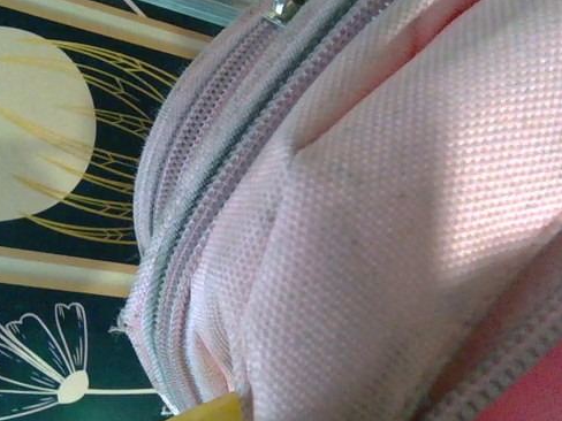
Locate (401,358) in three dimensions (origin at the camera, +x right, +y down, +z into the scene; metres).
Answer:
(0.016, 0.020, 0.061)

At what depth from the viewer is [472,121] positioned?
0.063 metres

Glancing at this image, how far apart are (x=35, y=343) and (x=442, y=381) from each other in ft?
1.873

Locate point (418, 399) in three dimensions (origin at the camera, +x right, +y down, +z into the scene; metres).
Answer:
(0.019, 0.026, 0.062)

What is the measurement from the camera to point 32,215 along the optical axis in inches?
21.67

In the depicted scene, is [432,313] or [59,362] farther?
[59,362]

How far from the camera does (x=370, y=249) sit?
0.205 ft

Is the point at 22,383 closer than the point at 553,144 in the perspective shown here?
No

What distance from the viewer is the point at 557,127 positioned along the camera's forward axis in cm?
6.3

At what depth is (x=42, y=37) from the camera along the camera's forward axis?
0.601 meters

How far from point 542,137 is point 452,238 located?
1.8 centimetres

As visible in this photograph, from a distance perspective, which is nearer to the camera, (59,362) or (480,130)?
(480,130)

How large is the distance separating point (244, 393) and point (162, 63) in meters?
0.652

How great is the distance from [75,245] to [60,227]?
2.9cm

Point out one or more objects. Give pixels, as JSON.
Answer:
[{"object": "zipper track", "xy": [188, 249]}]

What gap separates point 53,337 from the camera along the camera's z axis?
1.732 feet

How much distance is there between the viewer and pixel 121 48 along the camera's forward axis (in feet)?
2.087

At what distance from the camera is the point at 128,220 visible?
59.0cm
